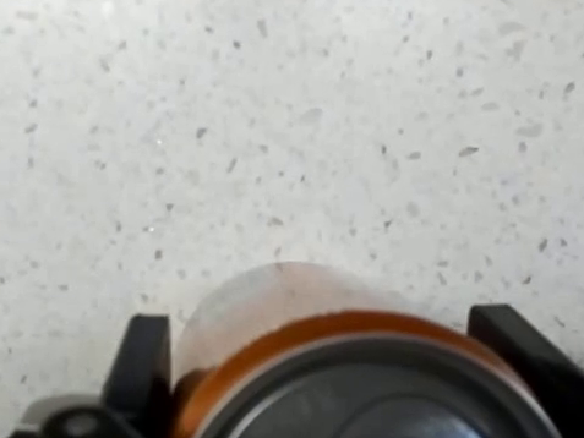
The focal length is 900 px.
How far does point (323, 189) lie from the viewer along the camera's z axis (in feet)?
0.733

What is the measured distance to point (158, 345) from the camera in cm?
14.5

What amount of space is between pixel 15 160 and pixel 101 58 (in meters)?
0.033

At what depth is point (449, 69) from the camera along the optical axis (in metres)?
0.227

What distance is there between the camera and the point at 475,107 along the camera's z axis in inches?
8.95

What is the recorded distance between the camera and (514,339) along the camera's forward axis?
0.154 m

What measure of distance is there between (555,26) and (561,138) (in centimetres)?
2.7

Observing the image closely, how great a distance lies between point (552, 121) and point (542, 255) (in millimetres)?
32

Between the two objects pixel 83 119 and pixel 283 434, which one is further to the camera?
pixel 83 119

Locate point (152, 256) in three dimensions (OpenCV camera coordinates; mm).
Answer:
(-34, 9, 219)

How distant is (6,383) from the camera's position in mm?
214

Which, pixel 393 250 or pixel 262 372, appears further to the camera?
pixel 393 250

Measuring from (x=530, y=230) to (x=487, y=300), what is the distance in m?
0.020

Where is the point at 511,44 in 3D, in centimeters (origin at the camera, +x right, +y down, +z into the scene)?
(5.1, -4.1, 22.8)

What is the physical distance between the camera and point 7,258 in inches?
8.44

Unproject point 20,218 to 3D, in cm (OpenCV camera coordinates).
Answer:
(-6.7, 0.0, 21.5)

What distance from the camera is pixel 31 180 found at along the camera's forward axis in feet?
0.705

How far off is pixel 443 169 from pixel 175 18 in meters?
0.074

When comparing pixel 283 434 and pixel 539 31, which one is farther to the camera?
pixel 539 31

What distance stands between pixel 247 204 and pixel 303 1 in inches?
1.98

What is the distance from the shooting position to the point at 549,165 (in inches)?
9.04
